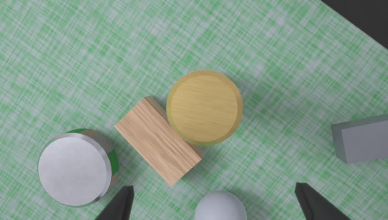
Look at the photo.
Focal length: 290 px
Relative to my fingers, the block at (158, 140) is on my left.
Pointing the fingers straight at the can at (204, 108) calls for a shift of 0.2 cm to the left and 0.9 cm up.
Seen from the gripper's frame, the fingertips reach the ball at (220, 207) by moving 1.8 cm to the right, 12.6 cm down and 10.2 cm forward.
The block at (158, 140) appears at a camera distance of 30.7 cm.
